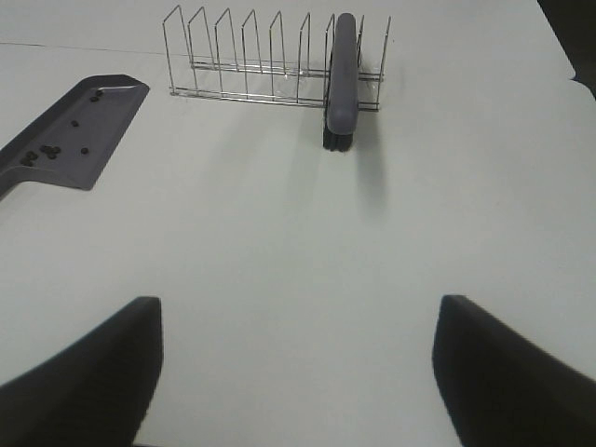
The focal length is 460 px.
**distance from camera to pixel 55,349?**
0.384 meters

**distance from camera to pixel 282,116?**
0.631 meters

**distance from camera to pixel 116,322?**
0.099 meters

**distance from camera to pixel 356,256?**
0.458 meters

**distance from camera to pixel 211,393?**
0.359 meters

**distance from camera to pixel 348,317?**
0.408 meters

